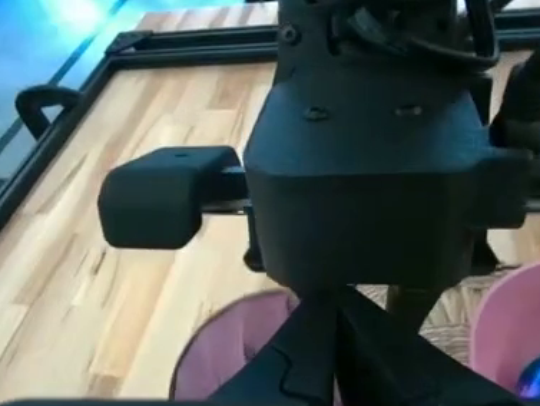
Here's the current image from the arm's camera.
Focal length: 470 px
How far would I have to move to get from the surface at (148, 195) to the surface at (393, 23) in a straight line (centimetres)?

9.7 centimetres

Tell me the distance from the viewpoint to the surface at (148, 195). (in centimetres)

16.5 centimetres

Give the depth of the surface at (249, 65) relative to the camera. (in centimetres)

70.6 centimetres

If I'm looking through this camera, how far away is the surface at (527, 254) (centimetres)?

39.3 centimetres

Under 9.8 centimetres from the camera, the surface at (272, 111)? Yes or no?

No

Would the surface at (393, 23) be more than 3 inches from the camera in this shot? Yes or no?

Yes

